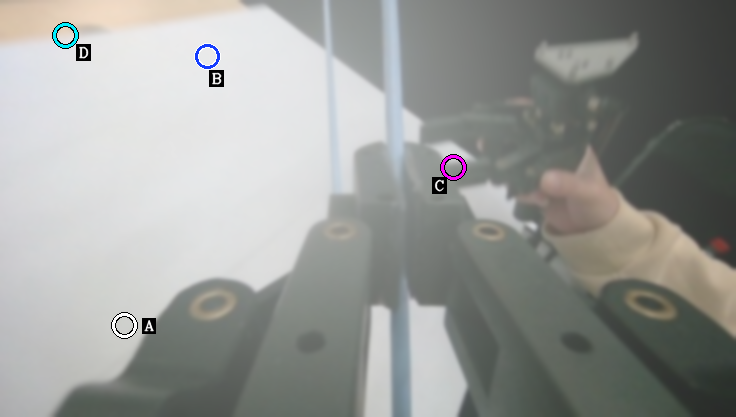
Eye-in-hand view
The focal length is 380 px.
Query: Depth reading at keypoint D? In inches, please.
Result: 15.6
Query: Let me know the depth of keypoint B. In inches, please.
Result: 17.5
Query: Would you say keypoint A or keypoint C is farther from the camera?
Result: keypoint C
